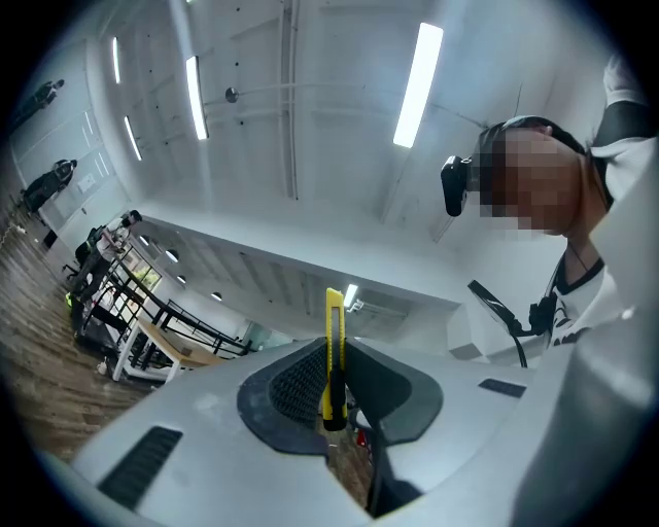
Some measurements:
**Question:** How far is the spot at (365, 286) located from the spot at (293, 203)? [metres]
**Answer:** 1.84m

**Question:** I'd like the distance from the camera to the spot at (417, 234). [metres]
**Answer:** 2.30m

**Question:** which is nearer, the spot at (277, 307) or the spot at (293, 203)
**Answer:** the spot at (293, 203)

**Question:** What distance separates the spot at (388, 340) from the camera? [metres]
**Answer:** 4.14m

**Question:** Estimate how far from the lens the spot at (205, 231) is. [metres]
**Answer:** 2.04m

